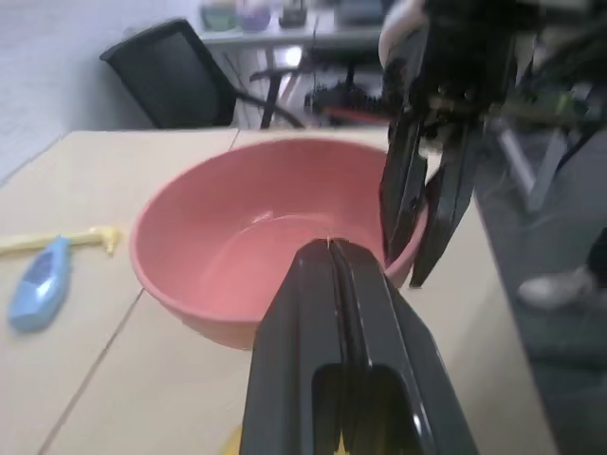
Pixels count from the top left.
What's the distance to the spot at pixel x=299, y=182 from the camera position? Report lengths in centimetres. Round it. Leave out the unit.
22
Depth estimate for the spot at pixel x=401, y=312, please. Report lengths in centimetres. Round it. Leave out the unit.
7
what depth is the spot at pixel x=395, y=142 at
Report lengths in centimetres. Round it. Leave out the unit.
16
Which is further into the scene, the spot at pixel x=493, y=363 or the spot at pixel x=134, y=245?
spot at pixel x=493, y=363
